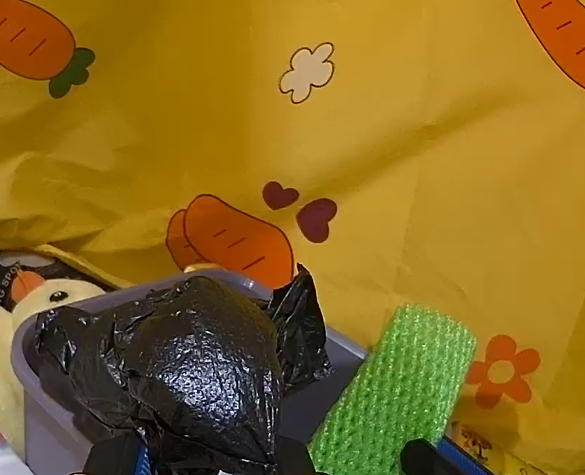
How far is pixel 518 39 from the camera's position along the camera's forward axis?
32.3 cm

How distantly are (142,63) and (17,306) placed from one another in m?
0.313

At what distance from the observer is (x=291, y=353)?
5.34 inches

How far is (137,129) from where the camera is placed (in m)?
0.490

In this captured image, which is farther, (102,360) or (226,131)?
(226,131)

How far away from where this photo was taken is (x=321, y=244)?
45.9 cm

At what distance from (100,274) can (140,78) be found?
0.254m

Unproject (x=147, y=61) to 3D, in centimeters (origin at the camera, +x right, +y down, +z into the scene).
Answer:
(-16.0, -21.6, 45.7)

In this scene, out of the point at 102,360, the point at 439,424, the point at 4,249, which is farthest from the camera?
the point at 4,249

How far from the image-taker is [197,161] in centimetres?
46.6

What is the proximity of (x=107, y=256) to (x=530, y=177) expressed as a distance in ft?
1.643

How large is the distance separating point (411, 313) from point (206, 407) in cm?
15.5

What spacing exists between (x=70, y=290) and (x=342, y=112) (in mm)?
313

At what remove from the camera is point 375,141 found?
15.55 inches

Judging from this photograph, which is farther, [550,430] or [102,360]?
[550,430]

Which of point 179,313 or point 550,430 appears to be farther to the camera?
point 550,430

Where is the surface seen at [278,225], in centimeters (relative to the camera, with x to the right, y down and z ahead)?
(-1.5, -1.3, 46.4)

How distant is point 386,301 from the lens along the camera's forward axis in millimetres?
434

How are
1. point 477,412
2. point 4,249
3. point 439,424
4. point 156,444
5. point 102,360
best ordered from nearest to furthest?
point 156,444
point 102,360
point 439,424
point 477,412
point 4,249

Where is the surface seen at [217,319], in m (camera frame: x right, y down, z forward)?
(-0.018, 0.020, 0.100)

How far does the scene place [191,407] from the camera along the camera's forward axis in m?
0.083

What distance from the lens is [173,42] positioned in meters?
0.454

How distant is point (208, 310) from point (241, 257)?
1.304 feet
